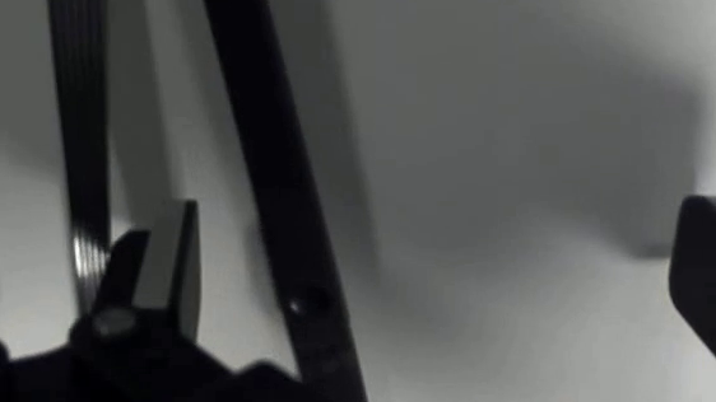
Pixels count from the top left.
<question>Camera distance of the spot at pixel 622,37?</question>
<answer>That's 156 mm.</answer>
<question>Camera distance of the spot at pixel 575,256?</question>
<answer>That's 172 mm.</answer>
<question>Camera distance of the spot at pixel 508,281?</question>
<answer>That's 174 mm.</answer>
